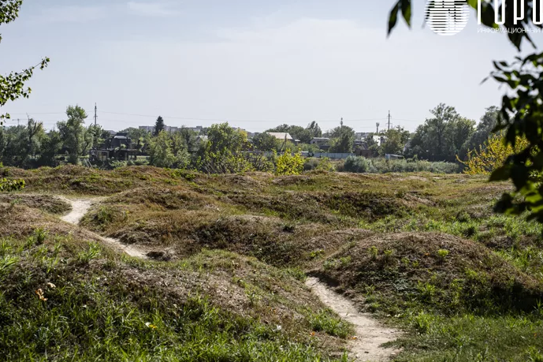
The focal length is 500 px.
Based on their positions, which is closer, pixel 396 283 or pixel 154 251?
pixel 396 283

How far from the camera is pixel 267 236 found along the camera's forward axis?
1740 centimetres

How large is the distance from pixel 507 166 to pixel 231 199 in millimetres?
23954

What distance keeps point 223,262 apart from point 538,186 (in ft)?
34.8

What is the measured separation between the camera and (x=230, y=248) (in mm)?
16715

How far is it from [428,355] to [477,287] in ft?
17.1

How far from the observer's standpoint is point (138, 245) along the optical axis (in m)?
16.7

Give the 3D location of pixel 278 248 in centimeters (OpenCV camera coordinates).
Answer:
(23, 219, 1648)

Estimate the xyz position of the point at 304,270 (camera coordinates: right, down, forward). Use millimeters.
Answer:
(937, 2549, 14301)

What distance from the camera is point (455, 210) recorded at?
77.8ft

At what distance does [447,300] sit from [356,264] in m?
2.82

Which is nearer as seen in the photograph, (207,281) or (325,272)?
(207,281)

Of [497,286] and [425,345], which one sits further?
[497,286]

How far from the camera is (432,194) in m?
30.1

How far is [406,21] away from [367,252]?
40.6 feet

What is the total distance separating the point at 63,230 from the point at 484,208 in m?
17.0

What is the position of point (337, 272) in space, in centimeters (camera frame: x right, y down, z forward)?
(176, 243, 1342)

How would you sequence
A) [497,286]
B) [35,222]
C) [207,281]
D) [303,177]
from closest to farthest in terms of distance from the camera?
1. [207,281]
2. [497,286]
3. [35,222]
4. [303,177]

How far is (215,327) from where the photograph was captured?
7737 millimetres

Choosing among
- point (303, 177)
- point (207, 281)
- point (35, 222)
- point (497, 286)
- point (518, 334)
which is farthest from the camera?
point (303, 177)

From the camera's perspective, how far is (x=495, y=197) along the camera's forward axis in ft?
81.7

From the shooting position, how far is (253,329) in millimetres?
7921

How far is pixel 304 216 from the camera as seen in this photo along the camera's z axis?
75.2 feet
